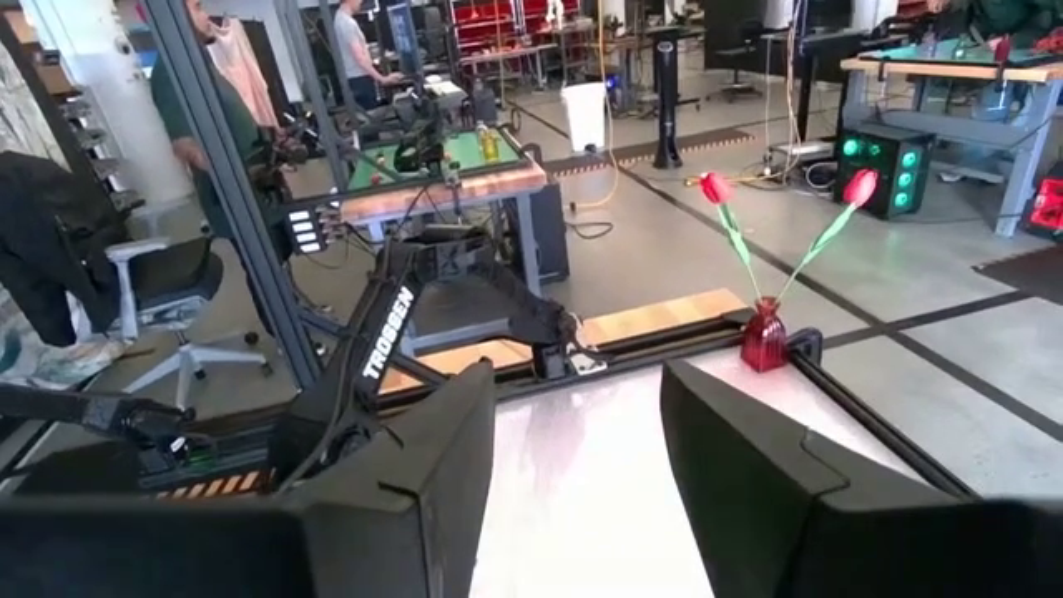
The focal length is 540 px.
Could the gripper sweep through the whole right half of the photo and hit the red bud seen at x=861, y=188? Yes.
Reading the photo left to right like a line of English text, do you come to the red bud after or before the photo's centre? After.
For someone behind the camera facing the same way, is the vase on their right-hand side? Yes.
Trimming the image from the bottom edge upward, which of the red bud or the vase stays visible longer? The red bud.
